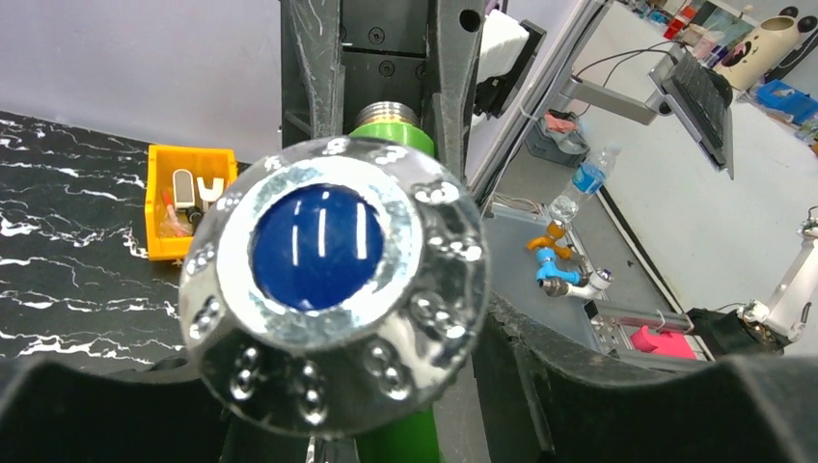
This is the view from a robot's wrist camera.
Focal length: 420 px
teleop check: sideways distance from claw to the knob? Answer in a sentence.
The sideways correction needed to align the end effector with the knob is 7 millimeters to the left.
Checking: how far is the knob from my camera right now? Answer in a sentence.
The knob sits 60 millimeters from the camera.
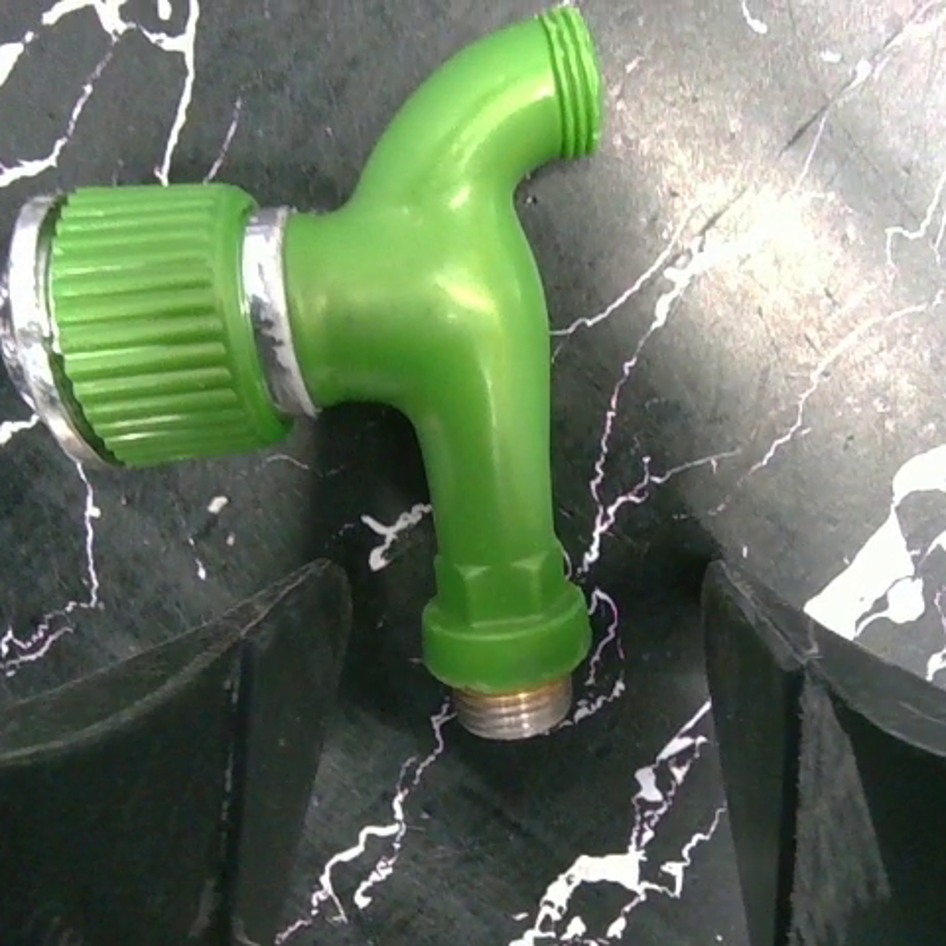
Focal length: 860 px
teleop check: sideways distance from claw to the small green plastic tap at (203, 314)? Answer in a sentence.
The sideways correction needed to align the end effector with the small green plastic tap is 37 millimeters to the left.
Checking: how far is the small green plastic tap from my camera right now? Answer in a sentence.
The small green plastic tap sits 107 millimeters from the camera.
